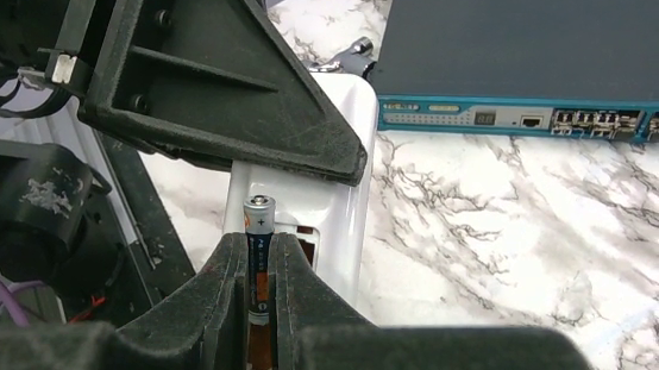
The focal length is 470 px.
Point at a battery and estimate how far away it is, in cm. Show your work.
Position in the image: (258, 206)
Edges: (259, 195), (259, 324)
Apparent size = 324 - 195 = 129 px
Actual size ~ 3.9 cm
Depth = focal length * actual size / apparent size = 470 * 3.9 / 129 = 14.2 cm
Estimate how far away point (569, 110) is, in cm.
36.1
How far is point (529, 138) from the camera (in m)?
0.396
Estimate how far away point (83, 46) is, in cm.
14.9
